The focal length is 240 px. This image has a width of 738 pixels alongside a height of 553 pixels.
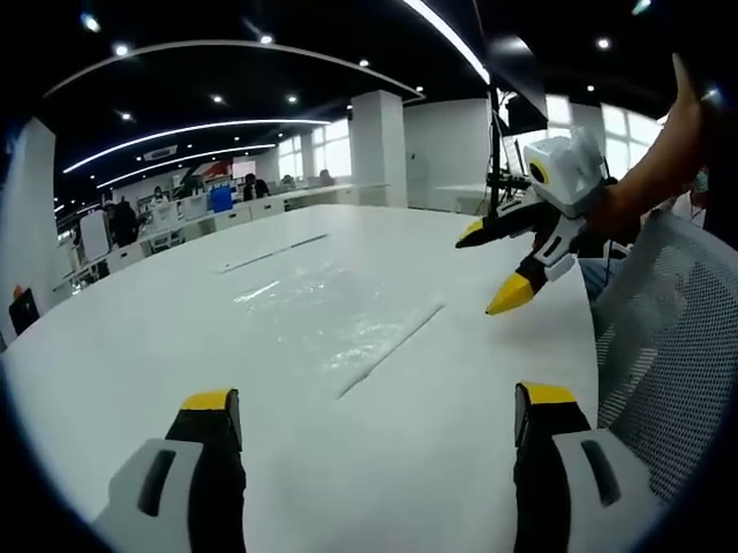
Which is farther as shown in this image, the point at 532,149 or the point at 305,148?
the point at 305,148

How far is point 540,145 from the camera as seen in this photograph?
0.530 feet

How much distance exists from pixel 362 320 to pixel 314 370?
0.084m

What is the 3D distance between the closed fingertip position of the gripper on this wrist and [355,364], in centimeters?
8.1

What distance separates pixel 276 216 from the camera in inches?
42.04

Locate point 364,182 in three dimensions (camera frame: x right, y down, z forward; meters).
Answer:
(-0.198, -1.863, 4.517)

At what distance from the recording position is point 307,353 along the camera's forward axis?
21.6cm

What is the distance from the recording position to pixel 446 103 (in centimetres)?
390.4

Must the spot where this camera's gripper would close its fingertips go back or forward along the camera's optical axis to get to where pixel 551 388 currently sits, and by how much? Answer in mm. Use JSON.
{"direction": "back", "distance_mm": 47}

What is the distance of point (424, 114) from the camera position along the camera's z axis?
4.265 meters

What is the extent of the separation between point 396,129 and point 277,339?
484.4 centimetres

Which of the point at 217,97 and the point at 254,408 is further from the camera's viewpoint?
the point at 217,97

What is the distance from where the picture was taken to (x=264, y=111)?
4.138 metres

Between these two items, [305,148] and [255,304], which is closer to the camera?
[255,304]

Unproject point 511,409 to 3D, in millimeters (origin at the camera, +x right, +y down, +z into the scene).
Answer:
(99, 95, 138)

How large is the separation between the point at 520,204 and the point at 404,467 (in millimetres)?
269

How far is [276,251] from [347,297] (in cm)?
29.4

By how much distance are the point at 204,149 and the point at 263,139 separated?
177.9cm

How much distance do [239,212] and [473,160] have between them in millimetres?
4121

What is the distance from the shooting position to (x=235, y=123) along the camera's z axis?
423.8cm

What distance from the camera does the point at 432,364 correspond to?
194 millimetres

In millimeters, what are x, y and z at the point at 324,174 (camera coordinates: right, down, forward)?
(-1150, -2357, 5132)

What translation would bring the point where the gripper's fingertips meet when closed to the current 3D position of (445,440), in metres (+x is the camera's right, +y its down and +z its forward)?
(0.048, 0.054, 0.002)

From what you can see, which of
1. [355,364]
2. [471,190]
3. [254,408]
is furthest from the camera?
[471,190]

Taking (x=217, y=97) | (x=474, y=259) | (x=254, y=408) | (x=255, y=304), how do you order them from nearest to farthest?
(x=254, y=408)
(x=255, y=304)
(x=474, y=259)
(x=217, y=97)

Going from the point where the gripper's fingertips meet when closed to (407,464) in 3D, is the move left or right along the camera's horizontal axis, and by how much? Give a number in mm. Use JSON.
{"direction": "right", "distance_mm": 22}

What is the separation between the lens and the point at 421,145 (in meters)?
4.594
